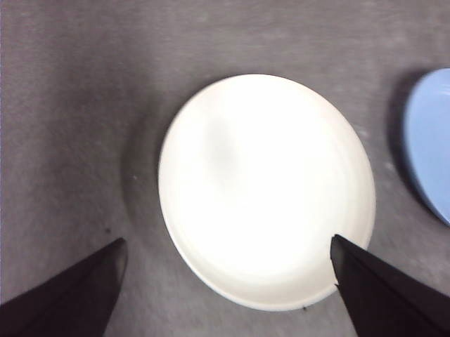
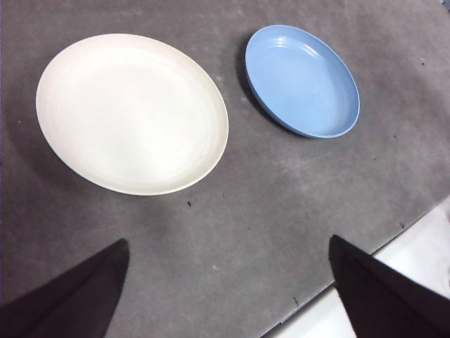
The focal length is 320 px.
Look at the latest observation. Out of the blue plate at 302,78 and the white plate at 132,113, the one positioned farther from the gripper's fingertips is the blue plate.
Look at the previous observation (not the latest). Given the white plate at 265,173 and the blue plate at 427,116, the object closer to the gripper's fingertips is the white plate.
